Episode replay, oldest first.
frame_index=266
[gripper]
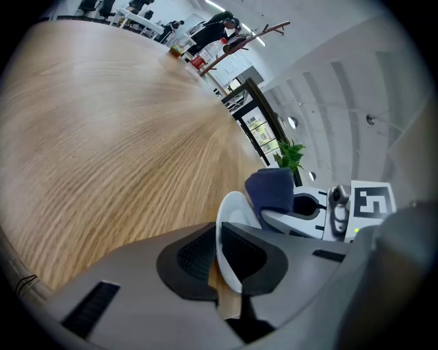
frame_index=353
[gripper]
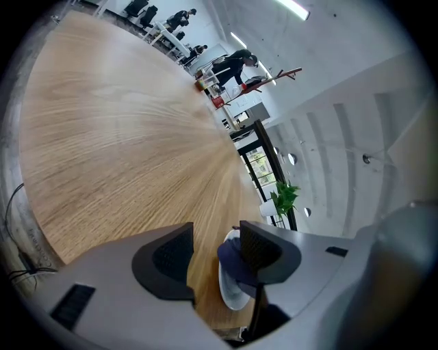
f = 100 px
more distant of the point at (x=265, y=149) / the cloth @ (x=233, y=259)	the point at (x=265, y=149)
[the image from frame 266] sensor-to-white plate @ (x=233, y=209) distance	14.7 cm
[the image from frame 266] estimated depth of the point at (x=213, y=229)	9.7 cm
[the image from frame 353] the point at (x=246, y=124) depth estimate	498.8 cm
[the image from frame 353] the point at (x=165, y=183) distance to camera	11.6 cm
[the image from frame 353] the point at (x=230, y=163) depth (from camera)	41.6 cm
